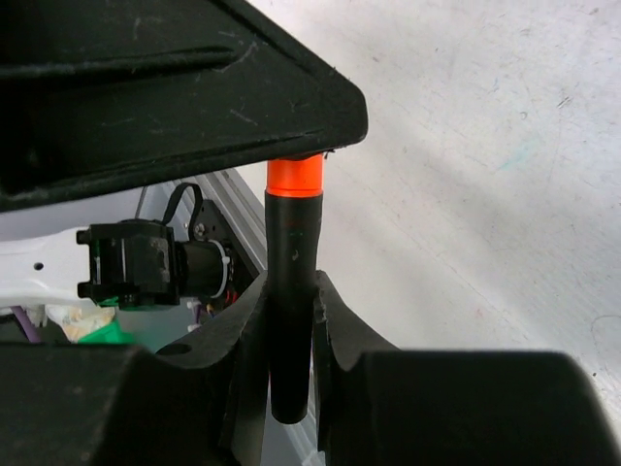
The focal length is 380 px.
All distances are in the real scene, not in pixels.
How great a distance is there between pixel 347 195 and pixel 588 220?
16.6 cm

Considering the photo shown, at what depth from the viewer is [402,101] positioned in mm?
275

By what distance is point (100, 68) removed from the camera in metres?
0.074

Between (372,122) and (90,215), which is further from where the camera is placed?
(90,215)

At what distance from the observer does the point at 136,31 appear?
79 millimetres

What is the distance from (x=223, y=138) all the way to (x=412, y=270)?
205mm

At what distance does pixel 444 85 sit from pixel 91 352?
0.871 feet

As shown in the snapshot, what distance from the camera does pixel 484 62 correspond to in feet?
0.756

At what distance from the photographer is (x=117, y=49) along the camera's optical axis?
0.253 ft

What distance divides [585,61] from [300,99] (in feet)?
0.605

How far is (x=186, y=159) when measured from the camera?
3.29 inches

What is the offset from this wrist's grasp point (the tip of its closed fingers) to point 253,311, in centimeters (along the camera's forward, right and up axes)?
(-4.7, -0.9, -0.3)

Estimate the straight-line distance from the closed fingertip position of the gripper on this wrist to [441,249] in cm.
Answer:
13.5

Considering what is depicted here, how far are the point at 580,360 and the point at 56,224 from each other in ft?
2.380

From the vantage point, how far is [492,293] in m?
0.224

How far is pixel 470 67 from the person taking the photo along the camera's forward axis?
237 millimetres

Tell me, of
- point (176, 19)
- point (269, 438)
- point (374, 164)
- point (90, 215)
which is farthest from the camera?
point (90, 215)

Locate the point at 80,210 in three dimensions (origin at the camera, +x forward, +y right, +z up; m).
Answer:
(0.645, -0.395, 0.049)

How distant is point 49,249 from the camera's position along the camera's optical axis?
1.041 feet

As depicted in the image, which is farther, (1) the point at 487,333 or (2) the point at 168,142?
(1) the point at 487,333

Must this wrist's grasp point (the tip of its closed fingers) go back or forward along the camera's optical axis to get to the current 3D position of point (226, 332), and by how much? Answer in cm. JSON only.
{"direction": "back", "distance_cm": 6.2}

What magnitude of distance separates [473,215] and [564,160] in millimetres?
55

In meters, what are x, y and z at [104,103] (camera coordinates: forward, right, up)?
(0.078, -0.043, 0.028)

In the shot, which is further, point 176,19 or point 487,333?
point 487,333

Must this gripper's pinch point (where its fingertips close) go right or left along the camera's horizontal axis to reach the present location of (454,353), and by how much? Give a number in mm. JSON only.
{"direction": "right", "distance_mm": 19}

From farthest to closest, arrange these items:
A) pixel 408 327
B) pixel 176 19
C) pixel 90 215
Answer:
pixel 90 215
pixel 408 327
pixel 176 19

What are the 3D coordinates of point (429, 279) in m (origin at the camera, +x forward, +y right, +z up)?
(0.255, 0.080, -0.027)
